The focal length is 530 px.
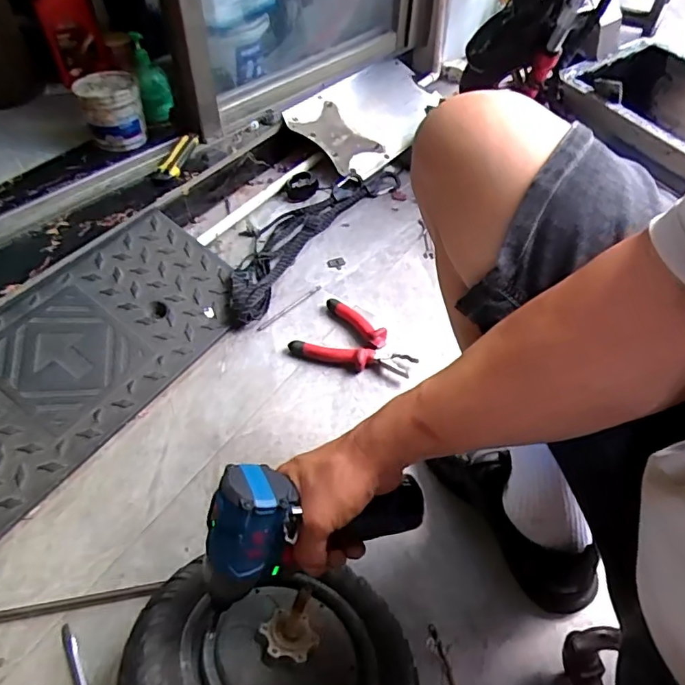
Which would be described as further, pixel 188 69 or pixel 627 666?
pixel 188 69

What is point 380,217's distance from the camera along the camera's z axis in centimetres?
105.2

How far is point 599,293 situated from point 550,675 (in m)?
0.452

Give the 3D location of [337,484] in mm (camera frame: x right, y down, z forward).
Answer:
(-4, 109, 405)

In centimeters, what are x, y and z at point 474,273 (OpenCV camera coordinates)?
(11.4, -5.9, 45.4)

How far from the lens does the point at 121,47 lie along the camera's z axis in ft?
3.810

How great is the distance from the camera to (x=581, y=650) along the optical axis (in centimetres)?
52.1

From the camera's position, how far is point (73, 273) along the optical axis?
32.45 inches

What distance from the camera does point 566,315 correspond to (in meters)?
0.330

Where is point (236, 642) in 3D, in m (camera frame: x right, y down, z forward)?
(-0.090, 0.257, 0.450)

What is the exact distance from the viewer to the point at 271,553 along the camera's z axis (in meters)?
0.412

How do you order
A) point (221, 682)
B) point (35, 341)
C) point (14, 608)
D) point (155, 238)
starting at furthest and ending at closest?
point (155, 238)
point (35, 341)
point (14, 608)
point (221, 682)

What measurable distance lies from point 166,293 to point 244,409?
245mm

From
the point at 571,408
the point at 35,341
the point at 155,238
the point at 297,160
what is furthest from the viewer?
the point at 297,160

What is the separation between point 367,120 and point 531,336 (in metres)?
0.991

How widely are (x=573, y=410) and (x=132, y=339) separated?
65.1 centimetres

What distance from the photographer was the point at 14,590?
23.20 inches

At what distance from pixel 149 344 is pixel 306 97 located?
2.305 feet

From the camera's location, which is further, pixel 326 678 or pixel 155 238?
pixel 155 238

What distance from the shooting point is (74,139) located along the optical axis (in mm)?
1075

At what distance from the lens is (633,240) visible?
0.324 meters

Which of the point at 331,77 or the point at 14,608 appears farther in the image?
the point at 331,77

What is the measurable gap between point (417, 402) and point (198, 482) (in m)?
0.392
